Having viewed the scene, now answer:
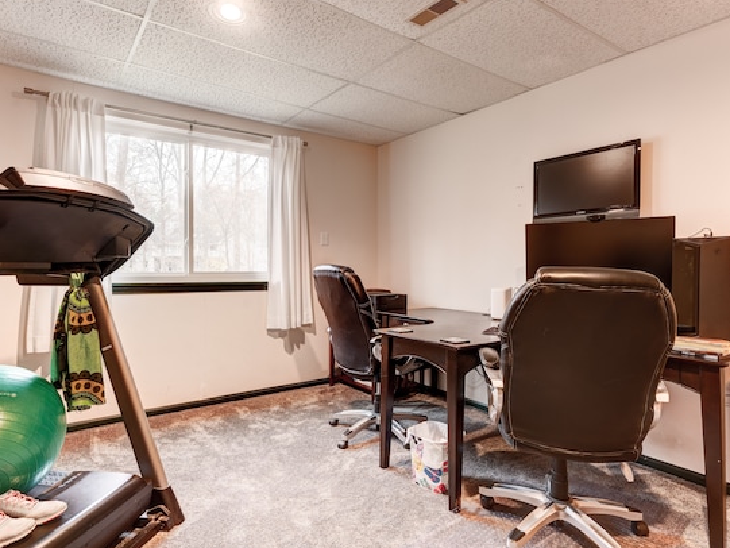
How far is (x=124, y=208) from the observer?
152cm

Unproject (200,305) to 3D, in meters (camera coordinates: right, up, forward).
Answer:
(-1.28, -0.24, 3.41)

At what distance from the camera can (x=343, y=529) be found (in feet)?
6.11

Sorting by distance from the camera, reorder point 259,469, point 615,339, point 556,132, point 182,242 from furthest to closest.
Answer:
point 182,242 > point 556,132 > point 259,469 > point 615,339

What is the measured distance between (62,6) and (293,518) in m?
2.59

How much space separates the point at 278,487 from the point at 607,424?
1.53 m

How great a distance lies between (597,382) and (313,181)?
119 inches

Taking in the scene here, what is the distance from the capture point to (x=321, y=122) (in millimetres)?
3723

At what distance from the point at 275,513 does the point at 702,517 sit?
6.10 feet

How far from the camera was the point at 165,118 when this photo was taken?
3.24 m

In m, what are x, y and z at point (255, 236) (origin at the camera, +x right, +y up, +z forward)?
(-0.93, 0.32, 3.75)

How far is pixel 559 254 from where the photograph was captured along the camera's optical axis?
263 cm

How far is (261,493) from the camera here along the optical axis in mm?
2155

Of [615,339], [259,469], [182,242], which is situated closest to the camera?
[615,339]

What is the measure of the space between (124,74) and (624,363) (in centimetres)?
316

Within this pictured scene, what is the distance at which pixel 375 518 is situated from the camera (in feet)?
6.35

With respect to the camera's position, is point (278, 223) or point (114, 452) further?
point (278, 223)

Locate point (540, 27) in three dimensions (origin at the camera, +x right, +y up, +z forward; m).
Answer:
(0.89, 1.26, 2.24)

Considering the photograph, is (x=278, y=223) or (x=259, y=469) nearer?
(x=259, y=469)

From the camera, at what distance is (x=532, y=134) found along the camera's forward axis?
3.02 m

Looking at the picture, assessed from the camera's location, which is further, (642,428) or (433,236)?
(433,236)

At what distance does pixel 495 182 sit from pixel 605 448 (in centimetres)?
212

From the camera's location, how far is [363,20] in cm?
220
